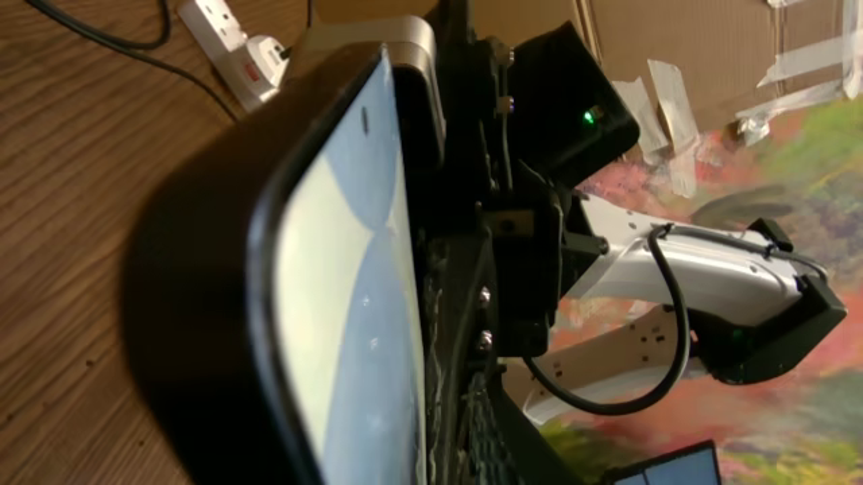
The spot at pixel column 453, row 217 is 23.7 centimeters above the tabletop.
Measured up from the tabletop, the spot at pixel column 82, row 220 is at 0.0 centimeters.
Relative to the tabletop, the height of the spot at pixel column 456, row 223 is 23.8 centimeters.
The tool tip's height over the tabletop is 23.4 centimeters.
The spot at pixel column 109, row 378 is 0.0 centimeters above the tabletop.
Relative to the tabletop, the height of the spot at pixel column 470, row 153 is 25.1 centimeters.
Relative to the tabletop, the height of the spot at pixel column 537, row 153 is 27.3 centimeters.
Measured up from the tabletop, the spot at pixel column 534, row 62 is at 28.4 centimeters.
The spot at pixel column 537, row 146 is 27.4 centimeters above the tabletop.
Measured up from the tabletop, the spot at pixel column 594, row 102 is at 30.3 centimeters.
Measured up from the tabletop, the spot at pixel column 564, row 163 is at 28.3 centimeters.
